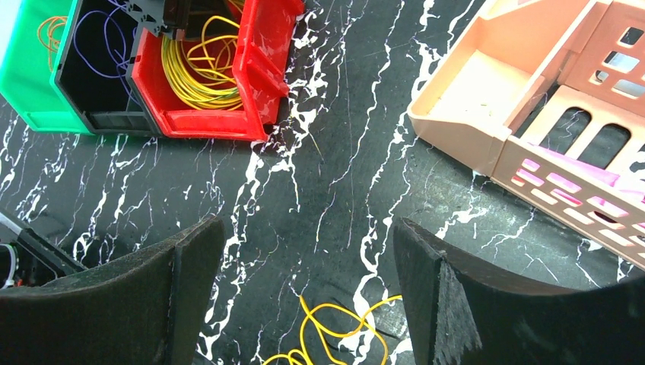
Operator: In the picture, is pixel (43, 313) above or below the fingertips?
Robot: Pixel (43, 313) appears below the fingertips in the picture.
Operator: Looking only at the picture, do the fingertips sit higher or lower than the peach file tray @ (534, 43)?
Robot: The fingertips are lower in the picture.
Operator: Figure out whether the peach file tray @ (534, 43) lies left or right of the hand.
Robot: Confirmed: right.
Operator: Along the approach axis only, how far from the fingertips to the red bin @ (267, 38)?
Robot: Approximately 20 centimeters.
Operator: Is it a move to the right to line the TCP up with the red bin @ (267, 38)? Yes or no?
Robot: No.
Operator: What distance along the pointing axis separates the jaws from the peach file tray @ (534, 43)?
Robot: 12 centimeters in the pointing direction.
